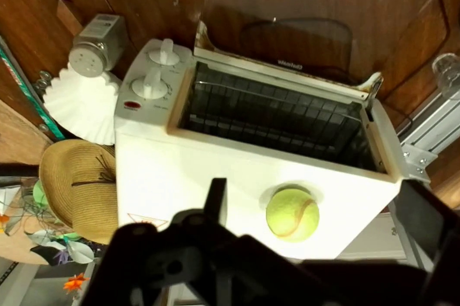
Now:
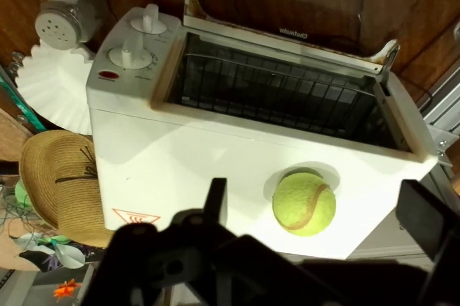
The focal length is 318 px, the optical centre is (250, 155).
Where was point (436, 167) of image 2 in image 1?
hidden
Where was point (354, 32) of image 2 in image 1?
[344, 63]
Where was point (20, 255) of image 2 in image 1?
[31, 249]
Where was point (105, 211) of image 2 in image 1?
[120, 215]
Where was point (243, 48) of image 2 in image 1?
[245, 75]
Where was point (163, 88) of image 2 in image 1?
[176, 115]
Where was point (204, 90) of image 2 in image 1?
[210, 109]
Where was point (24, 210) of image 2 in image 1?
[40, 209]
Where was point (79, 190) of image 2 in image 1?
[94, 193]
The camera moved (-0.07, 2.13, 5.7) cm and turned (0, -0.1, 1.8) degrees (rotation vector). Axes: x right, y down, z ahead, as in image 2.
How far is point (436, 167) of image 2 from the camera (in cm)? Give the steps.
Same point in image 1: hidden, so can't triangulate
Depth by eye ≈ 51.4 cm
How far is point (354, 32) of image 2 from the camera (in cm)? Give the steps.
Same point in image 1: (344, 63)
Lens distortion: small
Without the rotation = (344, 63) rotated by (0, 0.1, -1.8) degrees = (342, 60)
Shift in y = 60 − 32 = 28 px
Pixels from centre = 60 − 155 = -95 px
Depth = (focal length × move down − pixels from centre × move ahead) / shift = (318 × 2.13 − (-95) × 5.7) / 28 = (677.34 − (-541.5)) / 28 = 1218.84 / 28 = 43.5 cm
